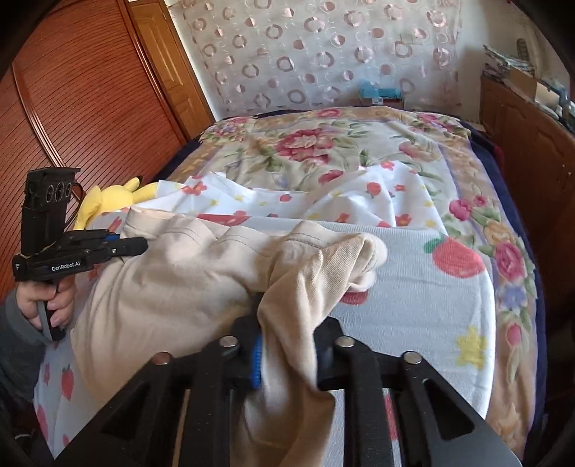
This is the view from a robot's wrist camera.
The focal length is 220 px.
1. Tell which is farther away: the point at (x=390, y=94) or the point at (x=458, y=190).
the point at (x=390, y=94)
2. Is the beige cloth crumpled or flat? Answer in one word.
Crumpled
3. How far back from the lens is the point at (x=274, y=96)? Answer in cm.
163.1cm
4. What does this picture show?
A black gripper is in front of a bunched-up beige cloth on a bed with patterned bedding, while a hand at the left holds a black device.
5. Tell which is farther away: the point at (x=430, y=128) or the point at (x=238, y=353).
the point at (x=430, y=128)
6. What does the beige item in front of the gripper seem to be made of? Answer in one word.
Fabric
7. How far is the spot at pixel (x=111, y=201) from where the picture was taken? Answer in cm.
59.4cm
